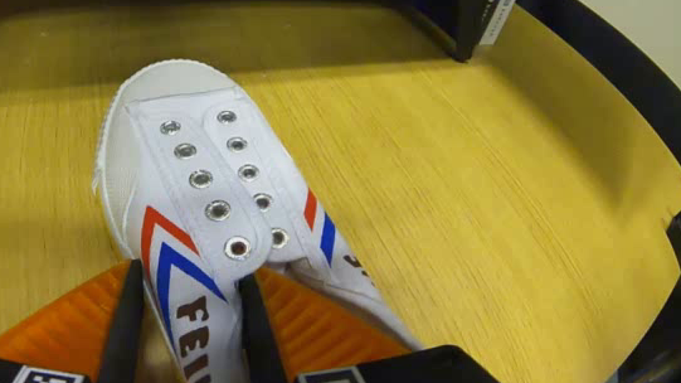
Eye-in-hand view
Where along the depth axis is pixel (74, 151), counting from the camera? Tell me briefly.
It's about 0.186m away.
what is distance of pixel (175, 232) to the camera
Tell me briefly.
Roughly 0.136m.
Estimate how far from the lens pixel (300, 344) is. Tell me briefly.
0.104m or so.
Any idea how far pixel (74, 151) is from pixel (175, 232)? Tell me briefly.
~0.108m
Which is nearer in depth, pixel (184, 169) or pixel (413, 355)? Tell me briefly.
Pixel (413, 355) is nearer.
